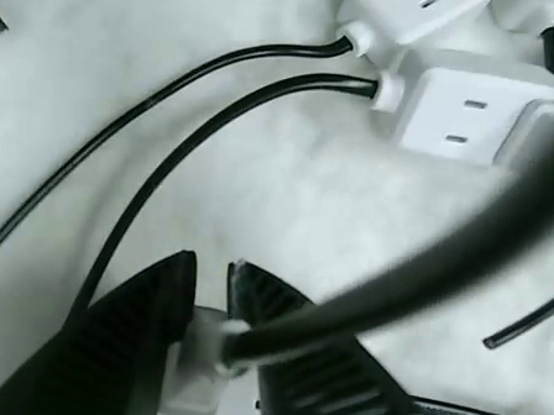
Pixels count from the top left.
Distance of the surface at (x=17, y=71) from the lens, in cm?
16.6
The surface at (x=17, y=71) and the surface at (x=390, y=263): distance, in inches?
5.1
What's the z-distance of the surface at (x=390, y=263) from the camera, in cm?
17.7
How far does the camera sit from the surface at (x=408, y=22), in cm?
19.4
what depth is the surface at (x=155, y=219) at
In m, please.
0.163
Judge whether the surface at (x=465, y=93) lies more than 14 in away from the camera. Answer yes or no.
No
